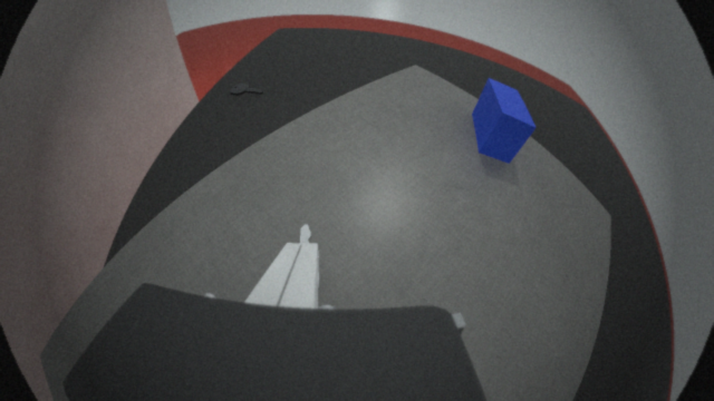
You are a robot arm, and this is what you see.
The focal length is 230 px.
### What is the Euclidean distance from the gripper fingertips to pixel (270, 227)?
5.8 cm.

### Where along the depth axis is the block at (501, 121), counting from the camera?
17.4 cm.

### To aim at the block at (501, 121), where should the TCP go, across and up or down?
Right 15.6 cm / up 6.4 cm.

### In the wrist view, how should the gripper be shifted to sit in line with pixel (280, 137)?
Left 4.2 cm / up 4.2 cm.

